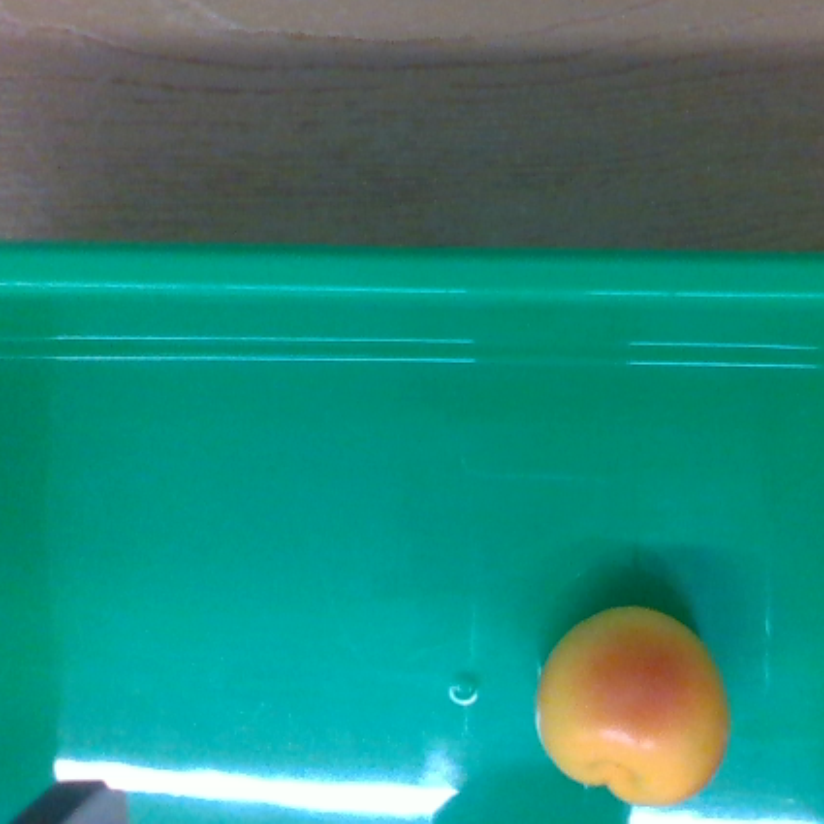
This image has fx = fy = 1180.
(1) Measure the width of the reddish blush from the image. Answer in centimetres.
Solution: 3.0
(2) So how far away from us is the wooden tabletop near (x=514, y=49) in this picture (centimetres)?
Solution: 40.3
(3) Distance of the green plastic bin from the lens (centimetres)?
Solution: 41.3
(4) What's the length of the vector from the wooden tabletop to the green plastic bin near (x=282, y=534) (centimetres)?
Solution: 18.5
